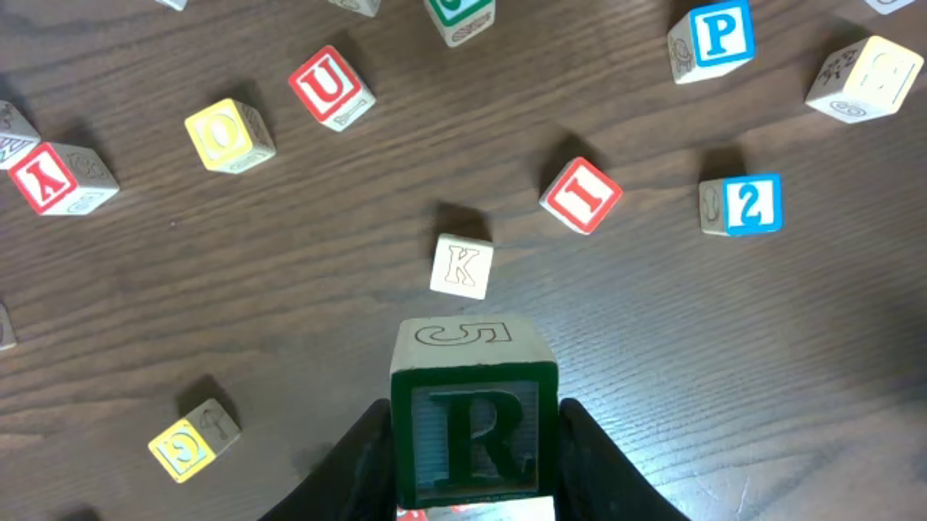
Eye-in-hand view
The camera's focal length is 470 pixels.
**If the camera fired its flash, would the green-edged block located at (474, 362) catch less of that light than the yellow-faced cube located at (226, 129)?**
no

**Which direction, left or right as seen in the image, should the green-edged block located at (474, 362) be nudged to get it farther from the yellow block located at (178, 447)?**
right

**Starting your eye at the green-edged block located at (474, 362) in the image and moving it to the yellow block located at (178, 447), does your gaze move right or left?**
left

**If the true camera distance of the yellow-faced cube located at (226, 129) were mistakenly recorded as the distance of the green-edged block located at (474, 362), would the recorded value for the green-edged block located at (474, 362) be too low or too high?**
too high

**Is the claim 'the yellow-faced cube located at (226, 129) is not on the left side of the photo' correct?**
no

